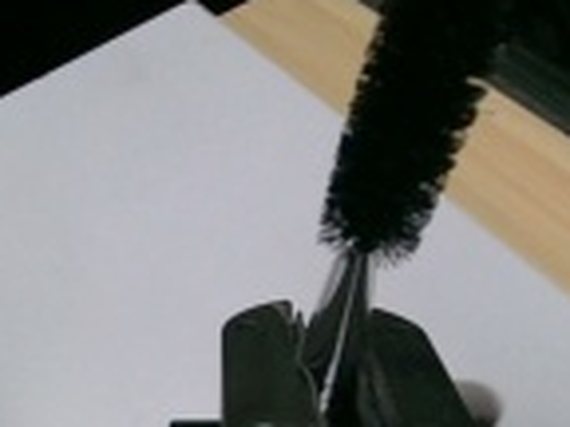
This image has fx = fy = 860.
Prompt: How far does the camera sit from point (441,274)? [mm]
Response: Approx. 432 mm

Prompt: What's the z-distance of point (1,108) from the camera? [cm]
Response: Approx. 58.0 cm

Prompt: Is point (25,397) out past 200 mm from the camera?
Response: Yes

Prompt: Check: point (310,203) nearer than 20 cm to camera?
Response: No

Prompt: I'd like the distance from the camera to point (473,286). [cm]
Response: Approx. 42.5 cm

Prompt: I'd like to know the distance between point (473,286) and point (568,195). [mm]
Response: Approx. 103 mm

